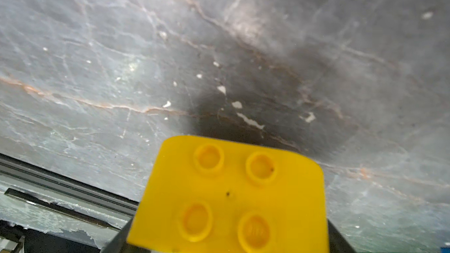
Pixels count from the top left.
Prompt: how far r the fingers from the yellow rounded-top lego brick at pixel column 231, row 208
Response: 1.4 inches.

